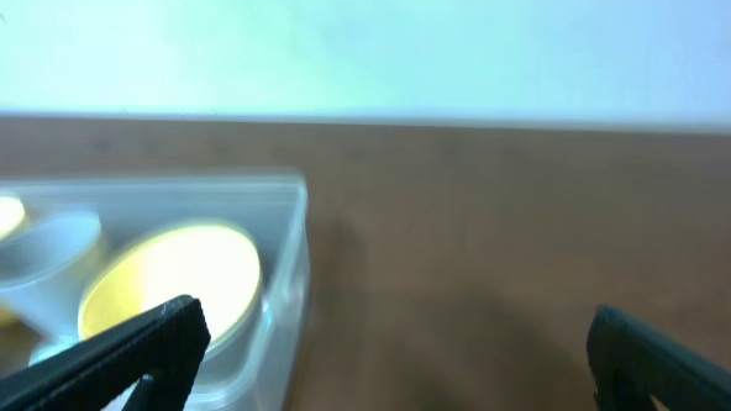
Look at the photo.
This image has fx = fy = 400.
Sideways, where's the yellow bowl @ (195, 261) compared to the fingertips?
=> 158 millimeters to the left to line up with the yellow bowl @ (195, 261).
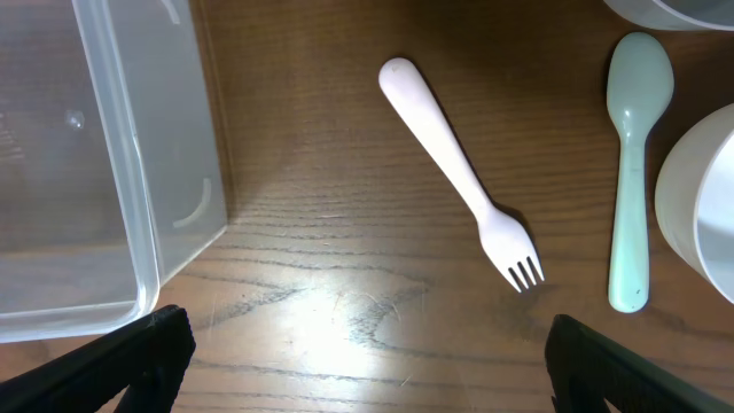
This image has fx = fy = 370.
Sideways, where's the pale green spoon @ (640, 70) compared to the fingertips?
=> 146 millimeters to the right to line up with the pale green spoon @ (640, 70).
